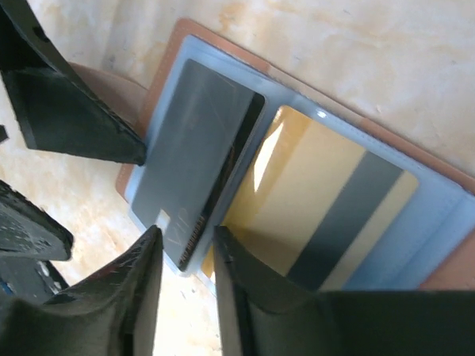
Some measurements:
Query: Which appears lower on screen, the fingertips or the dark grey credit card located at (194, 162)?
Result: The fingertips
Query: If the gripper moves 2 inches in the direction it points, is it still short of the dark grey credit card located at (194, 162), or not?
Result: No
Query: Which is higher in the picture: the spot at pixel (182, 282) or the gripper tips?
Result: The gripper tips
